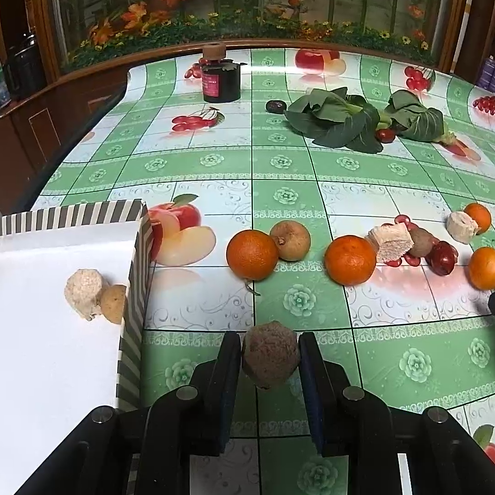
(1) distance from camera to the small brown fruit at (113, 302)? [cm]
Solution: about 13.9 cm
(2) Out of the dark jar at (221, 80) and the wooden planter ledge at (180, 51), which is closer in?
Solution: the dark jar
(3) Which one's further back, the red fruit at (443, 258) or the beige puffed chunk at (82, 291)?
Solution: the red fruit
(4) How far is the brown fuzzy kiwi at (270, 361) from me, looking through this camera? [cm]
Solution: about 10.6 cm
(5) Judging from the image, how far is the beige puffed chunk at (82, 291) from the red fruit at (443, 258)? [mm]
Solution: about 244 mm
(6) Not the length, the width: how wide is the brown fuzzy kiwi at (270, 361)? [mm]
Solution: about 23 mm
